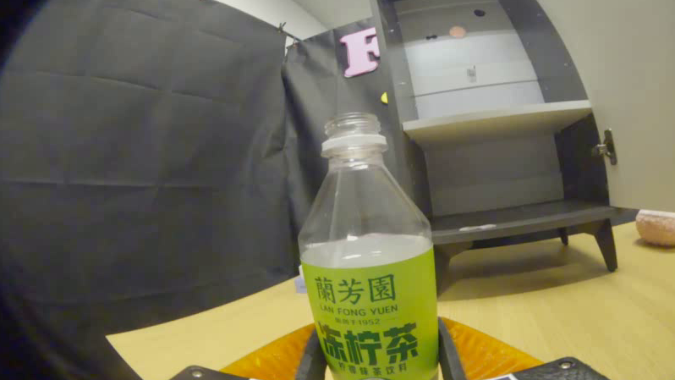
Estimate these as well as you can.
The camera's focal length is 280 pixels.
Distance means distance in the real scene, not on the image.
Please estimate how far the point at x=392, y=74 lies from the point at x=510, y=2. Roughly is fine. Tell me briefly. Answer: They're about 15 centimeters apart.
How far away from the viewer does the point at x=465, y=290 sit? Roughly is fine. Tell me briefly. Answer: Close to 14 centimeters.
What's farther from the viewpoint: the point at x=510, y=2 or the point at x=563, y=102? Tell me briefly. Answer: The point at x=510, y=2 is more distant.
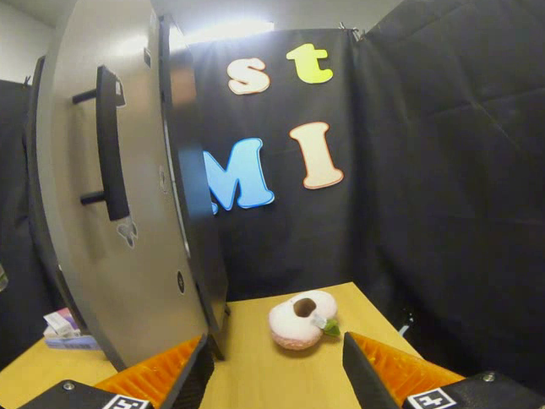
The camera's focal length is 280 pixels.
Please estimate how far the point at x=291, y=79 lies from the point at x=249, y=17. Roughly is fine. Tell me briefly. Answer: They're about 61 centimeters apart.
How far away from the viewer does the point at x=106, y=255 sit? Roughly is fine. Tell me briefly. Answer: Close to 19 centimeters.
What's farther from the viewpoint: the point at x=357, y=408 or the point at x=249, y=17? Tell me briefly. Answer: The point at x=249, y=17 is more distant.
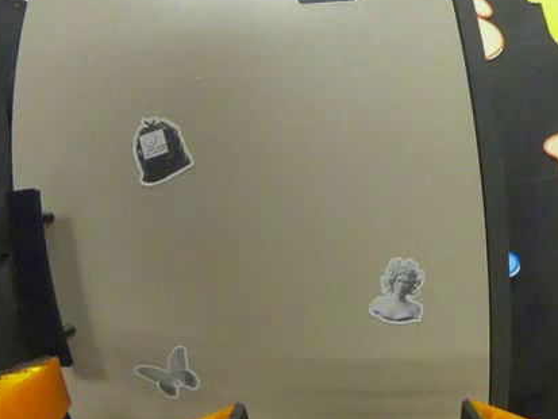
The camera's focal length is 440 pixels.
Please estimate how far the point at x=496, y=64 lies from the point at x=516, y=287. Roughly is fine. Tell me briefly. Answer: They're about 59 centimeters apart.
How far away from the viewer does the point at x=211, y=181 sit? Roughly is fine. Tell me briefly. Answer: Close to 26 centimeters.
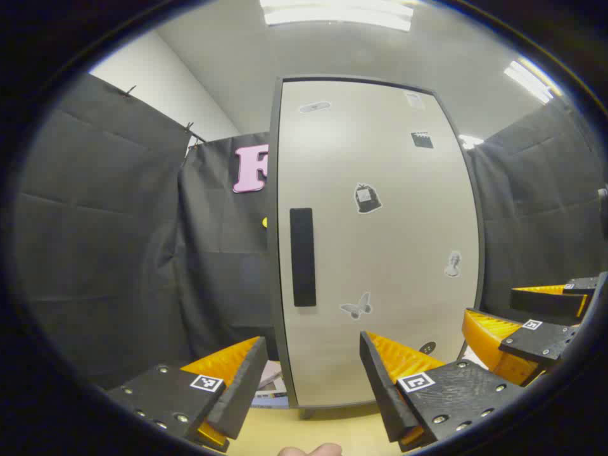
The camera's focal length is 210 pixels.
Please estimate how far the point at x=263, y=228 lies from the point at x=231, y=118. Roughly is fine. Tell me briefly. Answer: They're about 247 centimeters apart.
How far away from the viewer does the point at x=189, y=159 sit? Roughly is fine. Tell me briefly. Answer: Close to 108 centimeters.
